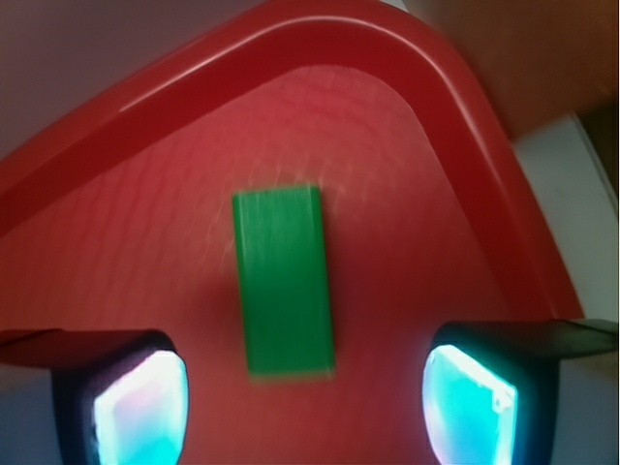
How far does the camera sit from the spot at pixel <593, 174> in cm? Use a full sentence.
Looking through the camera, the spot at pixel <593, 174> is about 14.1 cm away.
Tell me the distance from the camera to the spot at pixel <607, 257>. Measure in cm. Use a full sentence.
From the viewpoint of this photo, the spot at pixel <607, 257> is 14.1 cm away.
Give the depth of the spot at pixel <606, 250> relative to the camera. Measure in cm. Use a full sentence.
Relative to the camera, the spot at pixel <606, 250> sits at a depth of 14.1 cm.
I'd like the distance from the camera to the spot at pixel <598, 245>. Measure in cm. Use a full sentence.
Along the camera's viewing axis, the spot at pixel <598, 245> is 14.2 cm out.
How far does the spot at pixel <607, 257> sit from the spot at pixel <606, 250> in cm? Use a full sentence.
The real-world distance between the spot at pixel <606, 250> and the spot at pixel <607, 257> is approximately 0.3 cm.
